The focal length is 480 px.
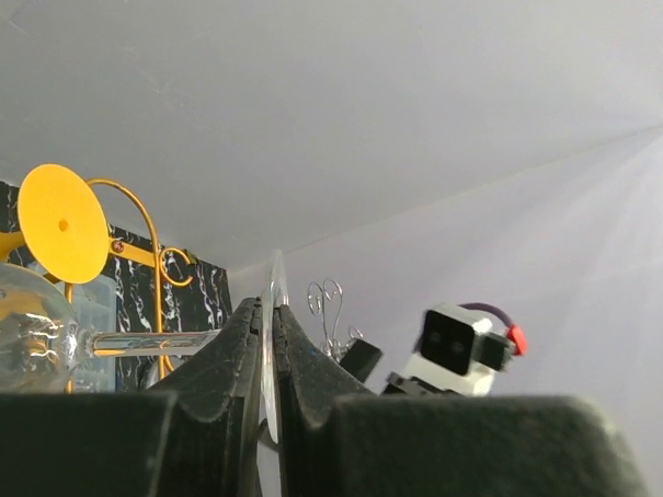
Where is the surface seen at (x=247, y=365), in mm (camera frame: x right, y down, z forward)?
(-17, 23, 91)

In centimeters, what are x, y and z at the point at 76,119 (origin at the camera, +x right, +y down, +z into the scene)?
(-32.3, -16.4, 56.5)

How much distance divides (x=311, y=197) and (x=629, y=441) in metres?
0.66

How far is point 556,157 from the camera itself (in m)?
0.99

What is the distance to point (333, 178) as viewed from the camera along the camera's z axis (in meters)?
0.88

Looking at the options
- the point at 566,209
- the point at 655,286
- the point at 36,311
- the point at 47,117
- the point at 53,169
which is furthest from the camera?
the point at 566,209

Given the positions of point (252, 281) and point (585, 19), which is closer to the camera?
point (585, 19)

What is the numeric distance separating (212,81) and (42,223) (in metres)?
0.38

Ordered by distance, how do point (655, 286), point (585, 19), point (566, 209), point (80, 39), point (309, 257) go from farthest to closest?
1. point (309, 257)
2. point (566, 209)
3. point (655, 286)
4. point (585, 19)
5. point (80, 39)

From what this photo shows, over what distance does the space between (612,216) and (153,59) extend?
0.82 metres

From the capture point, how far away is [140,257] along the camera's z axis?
0.34m

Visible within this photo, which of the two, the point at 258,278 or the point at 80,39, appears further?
the point at 258,278

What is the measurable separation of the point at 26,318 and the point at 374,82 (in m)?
0.58

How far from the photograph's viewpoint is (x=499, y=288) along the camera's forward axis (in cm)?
94.5

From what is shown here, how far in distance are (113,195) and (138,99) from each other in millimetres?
233

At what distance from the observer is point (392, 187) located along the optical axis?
96.5cm

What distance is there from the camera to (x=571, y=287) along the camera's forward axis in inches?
35.24

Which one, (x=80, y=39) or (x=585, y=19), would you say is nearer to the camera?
(x=80, y=39)

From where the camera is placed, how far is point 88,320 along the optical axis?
642mm

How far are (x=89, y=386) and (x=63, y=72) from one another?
405 millimetres

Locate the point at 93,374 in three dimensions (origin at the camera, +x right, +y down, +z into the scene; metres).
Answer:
(-0.330, 0.176, 0.619)

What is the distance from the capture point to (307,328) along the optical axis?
3.528 feet

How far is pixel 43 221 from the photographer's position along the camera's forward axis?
25.6cm
